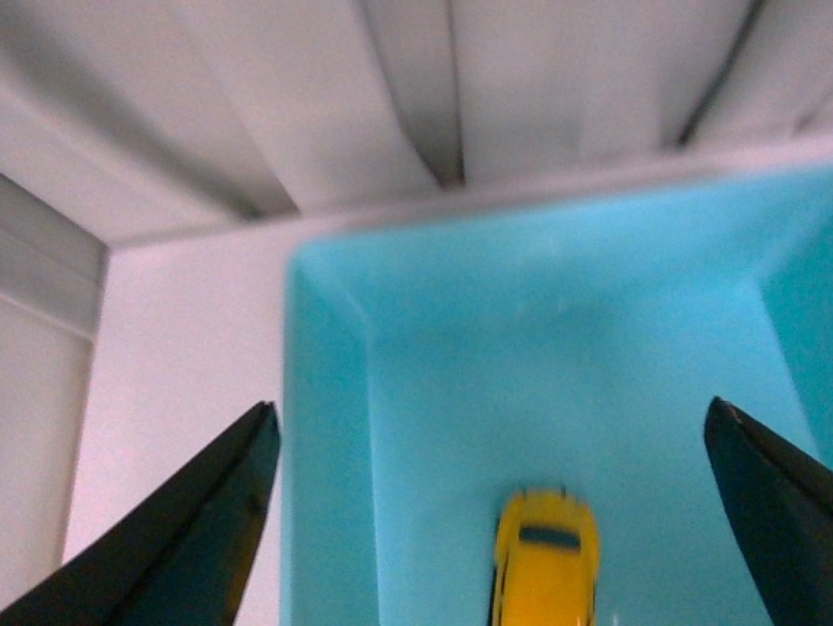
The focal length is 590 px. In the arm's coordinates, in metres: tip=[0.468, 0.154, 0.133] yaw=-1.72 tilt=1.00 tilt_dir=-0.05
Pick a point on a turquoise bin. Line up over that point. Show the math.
Turquoise bin: pixel (478, 359)
Where the gripper would land: (501, 513)
Offset right in the picture ≈ -0.010 m
Offset up in the picture ≈ 0.081 m
Picture right, in the arm's axes = (cos(yaw), sin(yaw)) = (cos(-1.72), sin(-1.72)) = (-0.149, -0.989)
Picture up, in the arm's axes = (-sin(yaw), cos(yaw)) = (0.989, -0.149)
Move = offset right · picture right + offset up · picture up = -0.010 · (-0.149, -0.989) + 0.081 · (0.989, -0.149) = (0.082, -0.002) m
Goal = tip + move = (0.468, 0.154) + (0.082, -0.002) = (0.550, 0.152) m
Distance to move = √(0.082² + (-0.002)²) = 0.082 m
Lined up before the move (within 0.02 m)? 0.082 ≥ 0.02, so no
